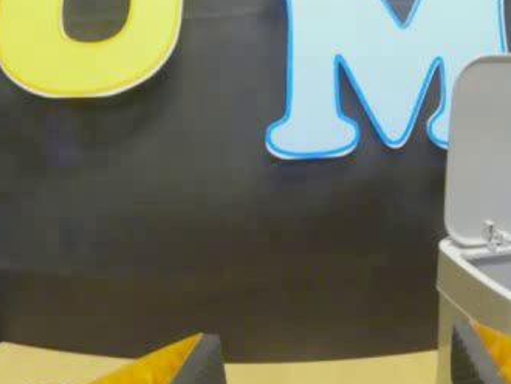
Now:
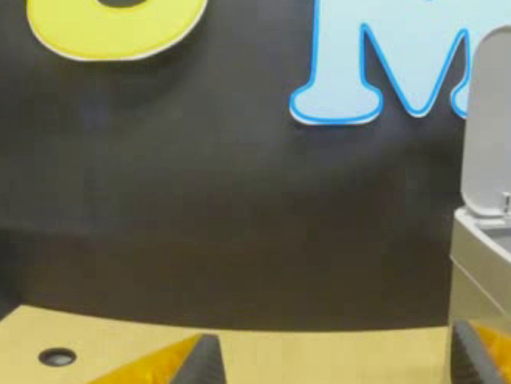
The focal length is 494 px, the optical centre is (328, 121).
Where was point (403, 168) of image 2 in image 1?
[383, 199]
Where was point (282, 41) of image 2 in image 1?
[256, 73]
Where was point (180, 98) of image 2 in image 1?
[153, 135]
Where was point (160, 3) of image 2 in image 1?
[130, 37]
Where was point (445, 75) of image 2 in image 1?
[421, 104]
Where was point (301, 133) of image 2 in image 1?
[277, 168]
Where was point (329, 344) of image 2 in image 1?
[316, 375]
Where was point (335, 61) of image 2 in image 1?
[310, 93]
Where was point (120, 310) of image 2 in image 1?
[101, 346]
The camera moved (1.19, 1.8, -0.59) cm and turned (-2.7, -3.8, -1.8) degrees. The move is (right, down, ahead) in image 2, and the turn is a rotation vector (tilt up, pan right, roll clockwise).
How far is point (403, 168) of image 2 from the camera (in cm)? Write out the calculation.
Match in image 1: (383, 199)
Lens distortion: too large to triangulate
Estimated depth ≈ 73.6 cm
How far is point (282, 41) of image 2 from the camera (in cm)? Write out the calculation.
Match in image 1: (256, 73)
Lens distortion: too large to triangulate
Estimated depth ≈ 71.6 cm
